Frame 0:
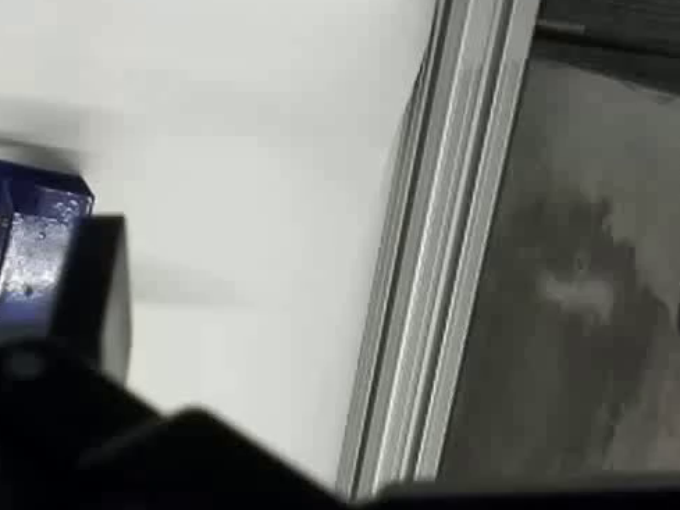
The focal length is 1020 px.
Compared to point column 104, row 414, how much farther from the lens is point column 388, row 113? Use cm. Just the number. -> 38.8
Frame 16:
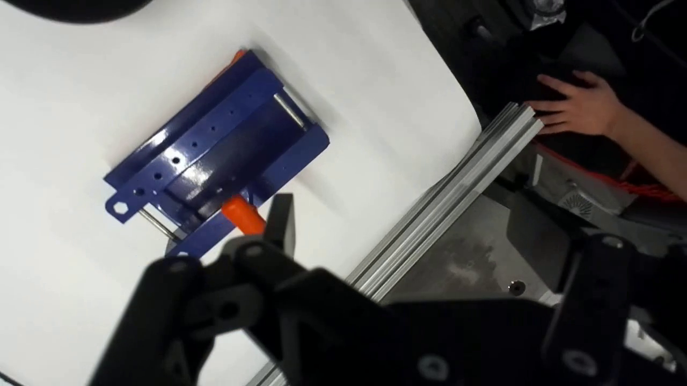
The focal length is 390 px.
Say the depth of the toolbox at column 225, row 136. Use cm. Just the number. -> 40.8
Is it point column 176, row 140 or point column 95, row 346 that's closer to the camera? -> point column 176, row 140
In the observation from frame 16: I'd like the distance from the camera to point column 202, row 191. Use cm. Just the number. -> 42.7
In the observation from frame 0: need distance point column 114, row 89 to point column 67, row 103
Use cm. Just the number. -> 2.1
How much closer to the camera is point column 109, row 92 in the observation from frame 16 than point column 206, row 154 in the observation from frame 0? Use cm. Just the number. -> 7.1
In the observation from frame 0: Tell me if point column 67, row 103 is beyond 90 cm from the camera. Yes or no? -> no
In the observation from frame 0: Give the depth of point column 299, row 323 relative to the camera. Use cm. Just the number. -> 50.8
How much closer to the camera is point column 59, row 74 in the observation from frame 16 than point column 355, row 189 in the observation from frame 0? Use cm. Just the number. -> 11.6
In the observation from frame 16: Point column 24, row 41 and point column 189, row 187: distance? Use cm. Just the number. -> 19.6
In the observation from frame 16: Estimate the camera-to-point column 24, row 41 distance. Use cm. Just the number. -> 36.4
